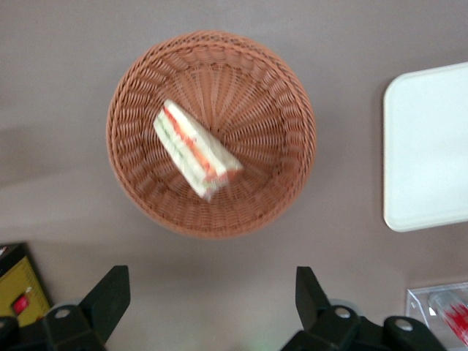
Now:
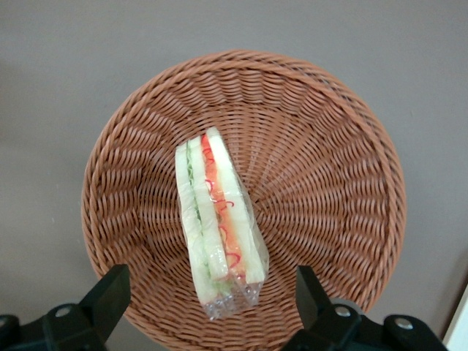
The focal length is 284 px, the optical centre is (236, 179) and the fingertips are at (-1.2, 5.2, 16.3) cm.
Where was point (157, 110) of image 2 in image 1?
[129, 106]
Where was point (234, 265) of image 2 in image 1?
[208, 170]
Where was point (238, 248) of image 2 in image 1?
[206, 161]
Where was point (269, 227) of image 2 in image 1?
[234, 142]
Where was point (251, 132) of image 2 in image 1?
[192, 89]
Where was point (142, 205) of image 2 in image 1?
[154, 167]
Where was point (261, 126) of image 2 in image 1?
[196, 82]
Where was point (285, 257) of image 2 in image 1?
[254, 155]
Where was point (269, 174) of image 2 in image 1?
[216, 110]
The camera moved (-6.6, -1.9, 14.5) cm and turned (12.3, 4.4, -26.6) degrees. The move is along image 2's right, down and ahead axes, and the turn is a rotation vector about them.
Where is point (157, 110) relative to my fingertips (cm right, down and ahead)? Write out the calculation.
Match in image 1: (129, 106)
Lens distortion: small, but the point shifts too little to triangulate reliably
Estimated depth ≈ 26.0 cm
Right of the camera = (x - centre x) × depth / focal length = (157 - 236) × 26.0 / 284 = -7.2 cm
Down from the camera = (y - centre y) × depth / focal length = (110 - 179) × 26.0 / 284 = -6.3 cm
From the fingertips = (right, down, depth) - fingertips = (-7.2, -6.3, 26.0) - (-1.2, 5.2, 16.3) = (-6.0, -11.5, 9.7) cm
If I closed now, would that point be between the fingertips? no
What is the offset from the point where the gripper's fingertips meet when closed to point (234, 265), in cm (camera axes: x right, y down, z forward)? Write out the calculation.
Match in image 1: (208, 170)
Lens distortion: small
Corrected for the turn = (208, 170) rotated by (-12.3, -4.4, 26.6) degrees = (179, 213)
Shift in x = 179 - 234 = -55 px
Pixels from centre = 179 - 236 = -57 px
Depth = (focal length × move right - pixels from centre × move ahead) / shift = (284 × (-6.6) - (-57) × 14.5) / (-55) = (-1874.4 - (-826.5)) / (-55) = -1047.9 / (-55) = 19.1 cm
Right of the camera = (x - centre x) × depth / focal length = (234 - 236) × 19.1 / 284 = -0.1 cm
Down from the camera = (y - centre y) × depth / focal length = (265 - 179) × 19.1 / 284 = 5.8 cm
From the fingertips = (right, down, depth) - fingertips = (-0.1, 5.8, 19.1) - (-1.2, 5.2, 16.3) = (1.1, 0.6, 2.8) cm
If I closed now, would that point be between the fingertips? no
